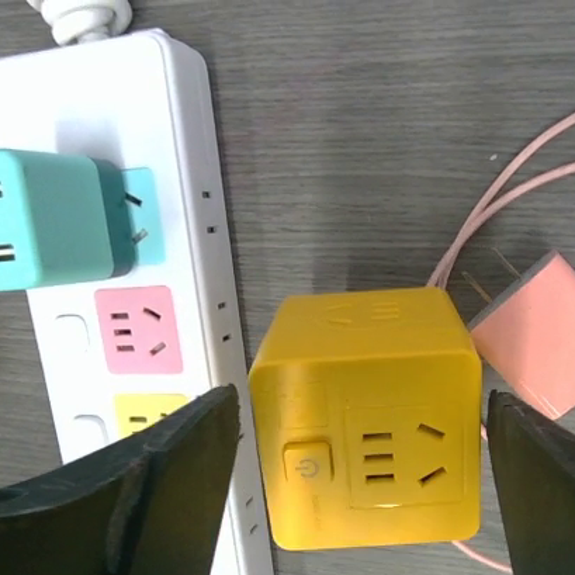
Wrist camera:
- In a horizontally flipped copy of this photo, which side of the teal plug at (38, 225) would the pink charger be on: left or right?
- left
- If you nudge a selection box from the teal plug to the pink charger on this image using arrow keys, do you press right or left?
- right
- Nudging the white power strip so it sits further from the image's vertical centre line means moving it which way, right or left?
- left
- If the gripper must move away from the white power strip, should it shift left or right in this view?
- right
